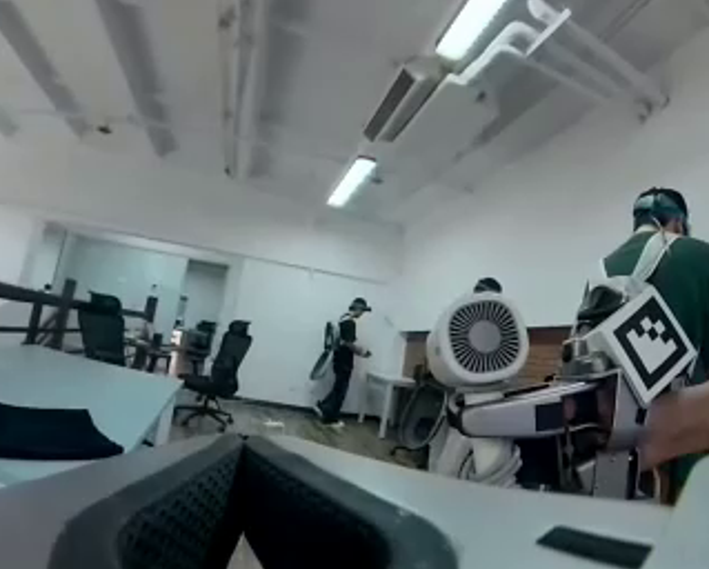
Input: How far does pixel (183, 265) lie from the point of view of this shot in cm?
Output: Approximately 555 centimetres.
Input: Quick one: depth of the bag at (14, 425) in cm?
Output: Approximately 39 centimetres.
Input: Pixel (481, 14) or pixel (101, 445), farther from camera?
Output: Pixel (481, 14).
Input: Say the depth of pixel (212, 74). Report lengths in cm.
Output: Approximately 299 centimetres.
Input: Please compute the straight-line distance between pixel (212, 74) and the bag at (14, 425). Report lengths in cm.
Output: Approximately 374 centimetres.
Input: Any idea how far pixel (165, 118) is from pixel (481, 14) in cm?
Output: Approximately 393 centimetres.
